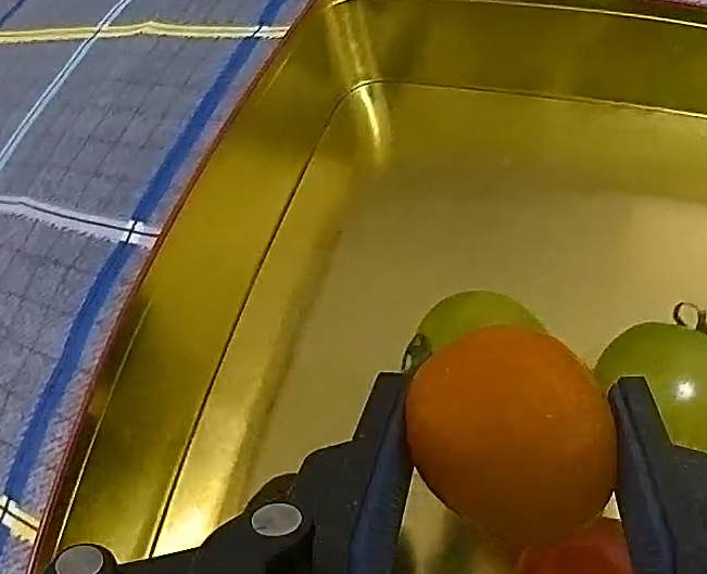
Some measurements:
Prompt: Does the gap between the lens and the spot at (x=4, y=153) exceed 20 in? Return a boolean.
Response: false

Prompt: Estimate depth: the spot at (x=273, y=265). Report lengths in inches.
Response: It's roughly 8.1 in from the lens.

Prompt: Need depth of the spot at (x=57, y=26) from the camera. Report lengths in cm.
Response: Somewhere near 33.2 cm.

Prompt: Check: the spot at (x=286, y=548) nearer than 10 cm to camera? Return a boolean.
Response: true

